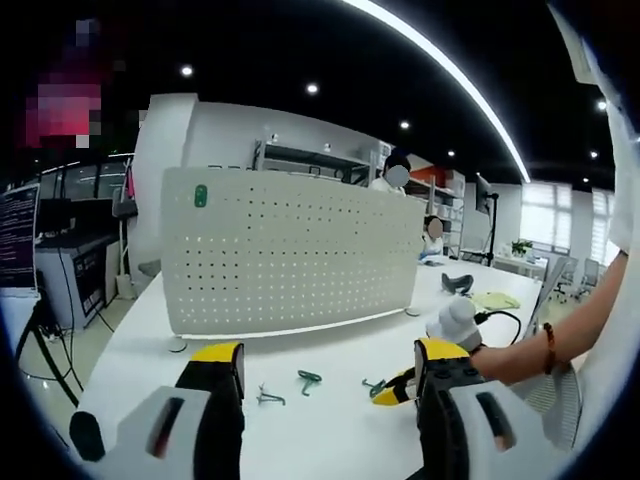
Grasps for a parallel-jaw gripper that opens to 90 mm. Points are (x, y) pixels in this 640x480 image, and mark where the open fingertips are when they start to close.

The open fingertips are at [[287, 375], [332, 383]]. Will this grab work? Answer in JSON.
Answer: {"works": true}

